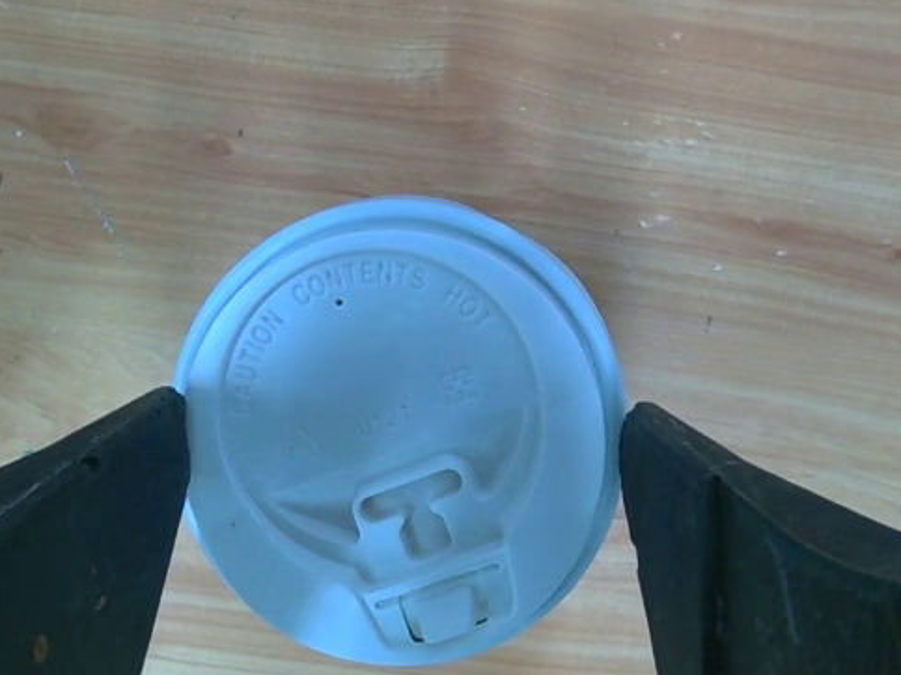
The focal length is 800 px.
width across the white lid seen at (x=396, y=373) = 7.6 centimetres
